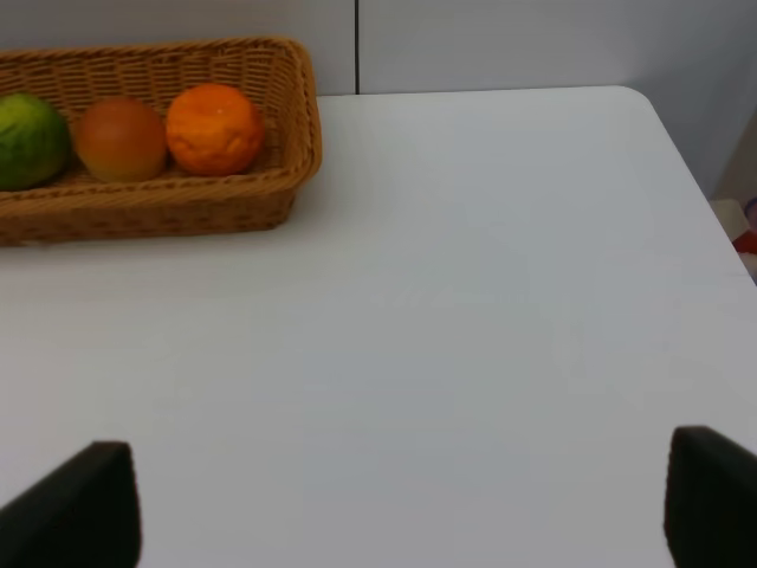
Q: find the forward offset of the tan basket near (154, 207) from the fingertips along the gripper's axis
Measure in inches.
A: Around 14.8 in
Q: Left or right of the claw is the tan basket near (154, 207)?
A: Left
